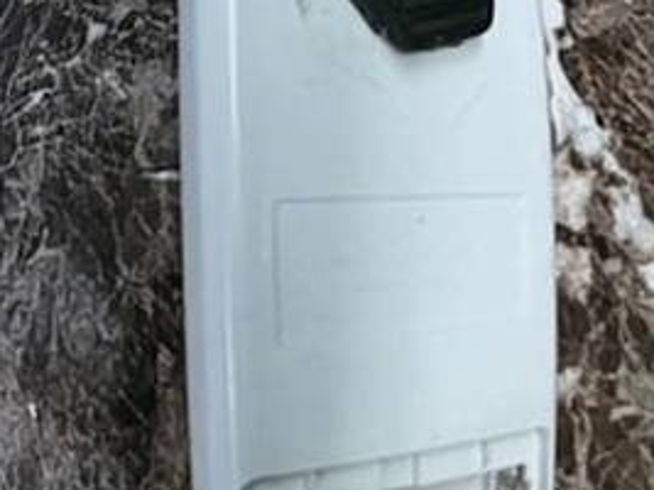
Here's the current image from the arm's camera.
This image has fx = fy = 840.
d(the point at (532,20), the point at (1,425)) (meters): 0.134
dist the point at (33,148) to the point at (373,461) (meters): 0.118
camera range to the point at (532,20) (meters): 0.116
